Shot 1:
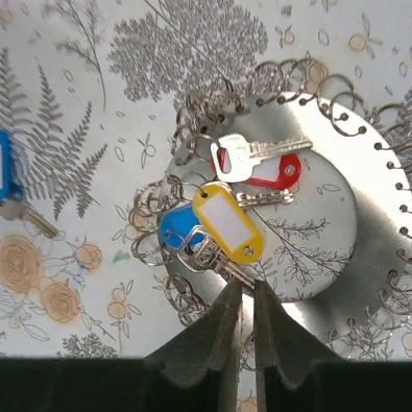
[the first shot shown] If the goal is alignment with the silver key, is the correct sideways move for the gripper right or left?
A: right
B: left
B
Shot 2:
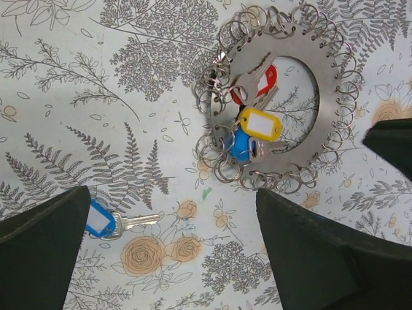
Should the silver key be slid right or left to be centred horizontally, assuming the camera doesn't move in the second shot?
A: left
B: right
B
